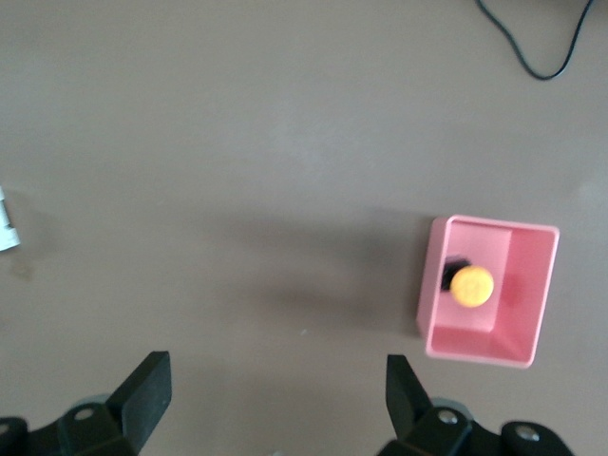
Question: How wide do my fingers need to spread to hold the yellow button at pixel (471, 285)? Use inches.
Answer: ~1.6 inches

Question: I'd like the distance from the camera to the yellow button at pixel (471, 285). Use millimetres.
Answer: ~351 millimetres

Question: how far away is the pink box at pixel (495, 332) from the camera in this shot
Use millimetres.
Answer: ~433 millimetres

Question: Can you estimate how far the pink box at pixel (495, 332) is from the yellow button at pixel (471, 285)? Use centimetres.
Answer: ~12.6 centimetres

